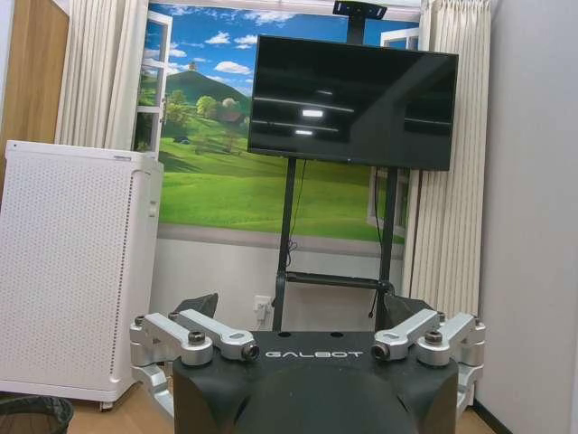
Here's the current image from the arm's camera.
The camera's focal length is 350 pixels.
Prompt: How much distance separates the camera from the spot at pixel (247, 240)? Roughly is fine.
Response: 192 centimetres

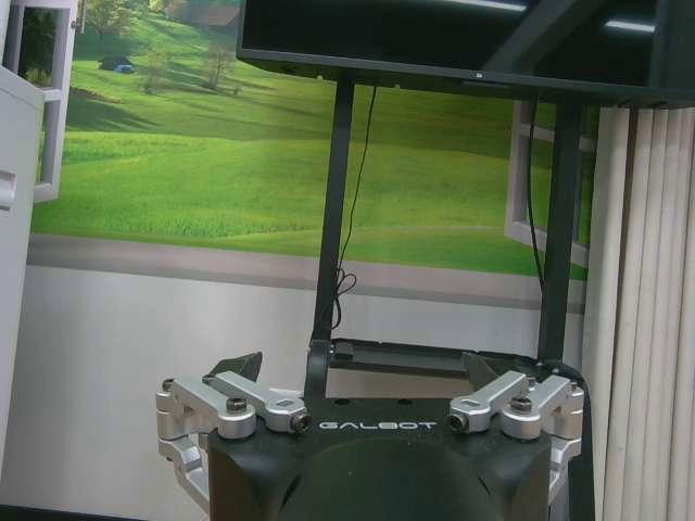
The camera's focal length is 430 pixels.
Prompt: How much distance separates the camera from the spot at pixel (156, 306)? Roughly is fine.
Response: 110 centimetres

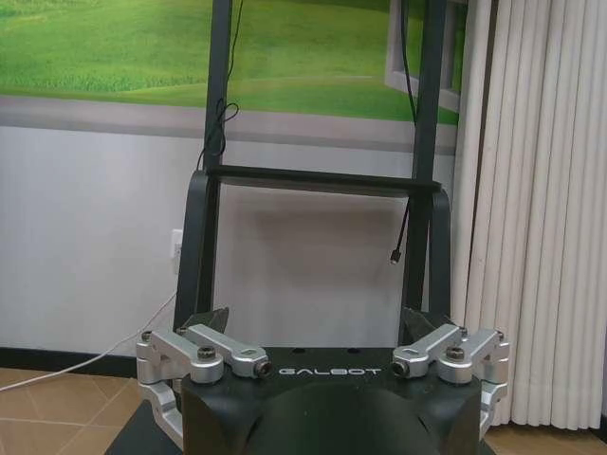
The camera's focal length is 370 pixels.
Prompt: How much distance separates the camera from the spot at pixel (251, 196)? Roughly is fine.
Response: 104 centimetres

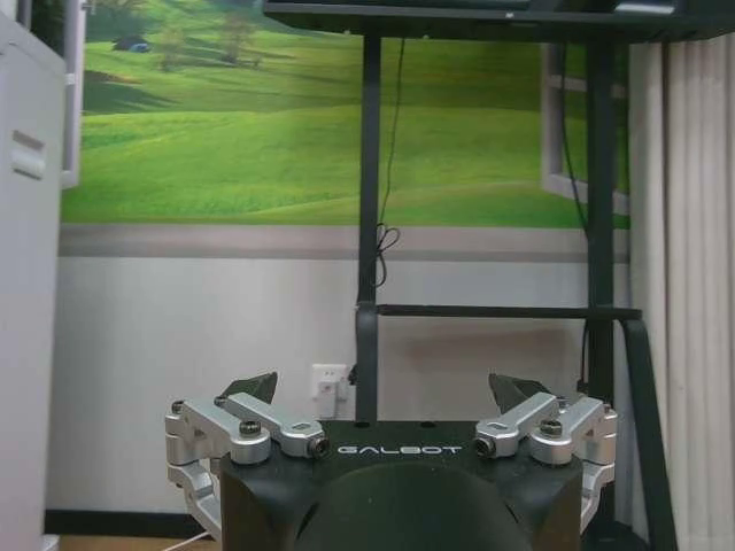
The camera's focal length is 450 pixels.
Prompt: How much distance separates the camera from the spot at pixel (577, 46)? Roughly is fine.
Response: 112 centimetres

